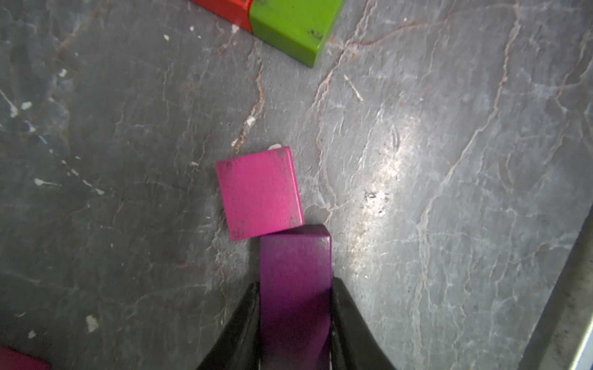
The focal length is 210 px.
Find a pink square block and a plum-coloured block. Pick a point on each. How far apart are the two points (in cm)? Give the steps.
Pink square block: at (260, 192), depth ≈ 8.1 cm
Plum-coloured block: at (295, 255), depth ≈ 8.1 cm
Difference in the image plane ≈ 2.7 cm
Depth difference = 8.1 - 8.1 = 0.0 cm
Distance = sqrt(difference in the image plane^2 + depth difference^2) = sqrt(2.7^2 + 0.0^2) = 2.7 cm
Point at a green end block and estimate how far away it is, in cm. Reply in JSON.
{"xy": [295, 29], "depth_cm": 8.1}
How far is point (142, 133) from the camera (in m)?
0.094
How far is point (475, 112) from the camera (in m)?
0.098
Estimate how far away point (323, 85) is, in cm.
9.6
